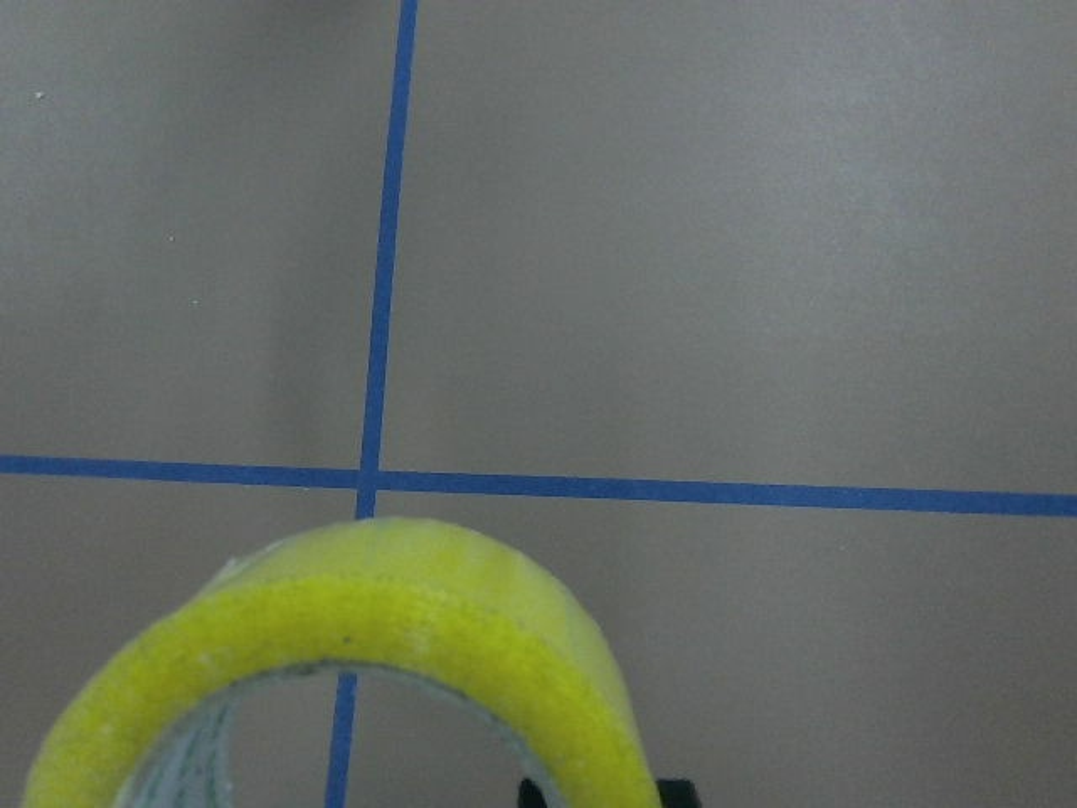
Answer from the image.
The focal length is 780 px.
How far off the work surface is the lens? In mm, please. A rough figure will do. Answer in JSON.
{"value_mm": 380}

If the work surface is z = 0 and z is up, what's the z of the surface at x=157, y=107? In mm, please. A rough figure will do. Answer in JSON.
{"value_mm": 0}

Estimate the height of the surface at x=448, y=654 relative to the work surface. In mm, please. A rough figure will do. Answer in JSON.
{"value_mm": 278}

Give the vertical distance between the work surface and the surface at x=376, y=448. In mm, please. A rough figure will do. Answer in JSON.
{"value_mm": 0}

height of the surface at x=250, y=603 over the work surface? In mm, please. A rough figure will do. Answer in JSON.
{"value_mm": 283}

